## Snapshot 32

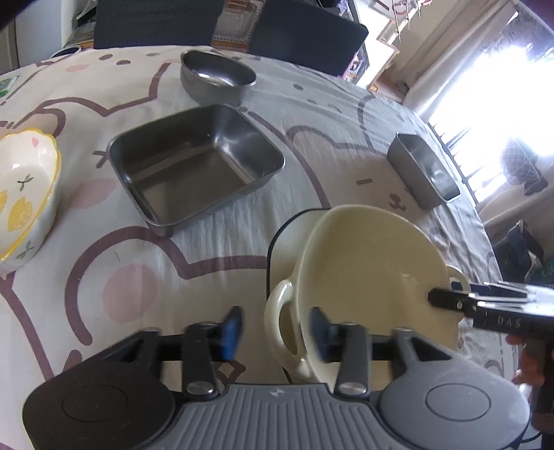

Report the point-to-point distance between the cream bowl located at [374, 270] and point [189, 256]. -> 15 cm
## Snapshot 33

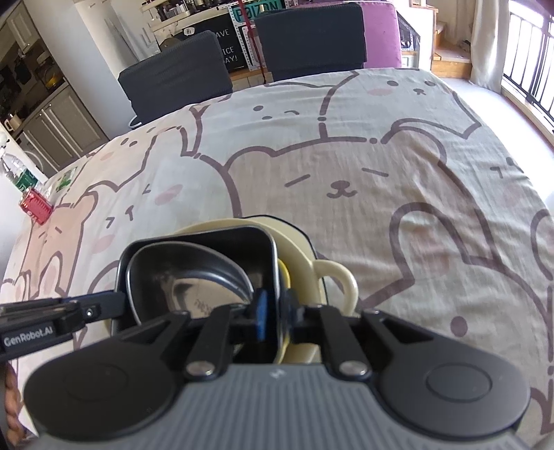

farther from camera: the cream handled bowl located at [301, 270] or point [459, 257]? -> point [459, 257]
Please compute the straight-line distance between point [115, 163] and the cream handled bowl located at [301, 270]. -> 51 cm
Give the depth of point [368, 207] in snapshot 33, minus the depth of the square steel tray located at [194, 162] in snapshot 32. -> 4 cm
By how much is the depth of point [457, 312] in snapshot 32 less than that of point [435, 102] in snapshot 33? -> 18 cm
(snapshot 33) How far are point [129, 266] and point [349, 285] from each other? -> 16 cm
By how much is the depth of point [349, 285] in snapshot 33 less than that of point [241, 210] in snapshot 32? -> 6 cm
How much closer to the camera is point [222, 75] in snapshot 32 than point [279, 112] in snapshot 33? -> 13 cm
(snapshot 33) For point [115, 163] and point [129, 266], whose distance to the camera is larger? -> point [115, 163]
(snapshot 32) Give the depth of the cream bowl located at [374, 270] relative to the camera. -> 21 cm
